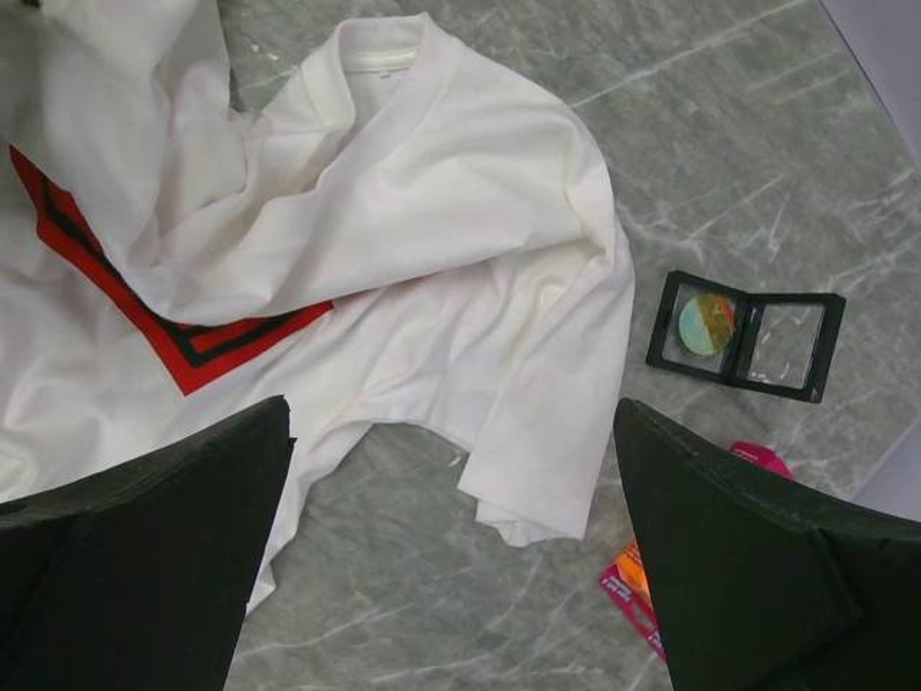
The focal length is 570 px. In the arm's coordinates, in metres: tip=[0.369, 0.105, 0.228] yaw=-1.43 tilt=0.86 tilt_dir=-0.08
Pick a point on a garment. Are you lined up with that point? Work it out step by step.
Garment: at (410, 186)
Where the gripper would land if it went straight down: (384, 359)
Gap right in the picture ≈ 0.015 m
Gap up in the picture ≈ 0.104 m
Picture right, in the arm's axes = (cos(yaw), sin(yaw)) = (cos(-1.43), sin(-1.43)) = (0.140, -0.990)
Picture up, in the arm's axes = (-sin(yaw), cos(yaw)) = (0.990, 0.140)
Move = gap right × picture right + gap up × picture up = 0.015 × (0.140, -0.990) + 0.104 × (0.990, 0.140) = (0.105, 0.000) m
New position = tip + move = (0.369, 0.105) + (0.105, 0.000) = (0.474, 0.105) m
Length of the move = √(0.105² + 0.000²) = 0.105 m
Lined up (within 0.02 m)? 0.105 ≥ 0.02, so no
